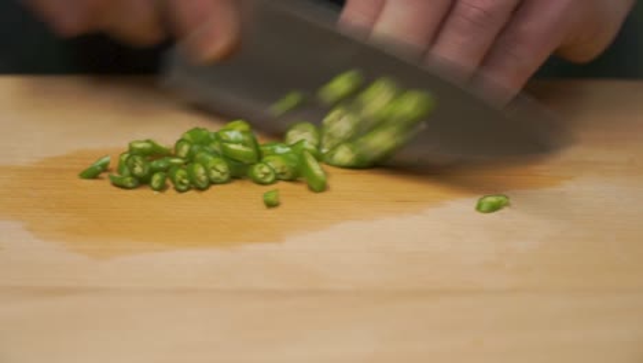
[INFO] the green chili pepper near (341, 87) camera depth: 18 inches
